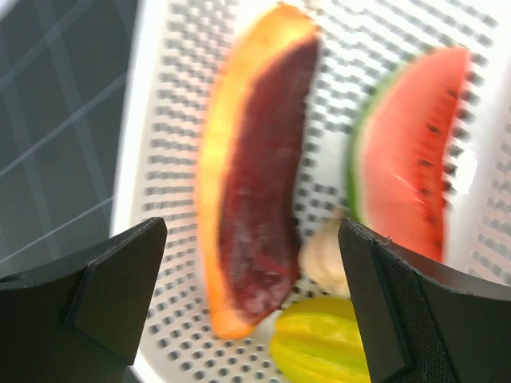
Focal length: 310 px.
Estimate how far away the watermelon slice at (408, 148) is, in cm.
19.2
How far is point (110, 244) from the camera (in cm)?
10.5
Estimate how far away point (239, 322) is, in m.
0.24
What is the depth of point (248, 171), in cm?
24.1
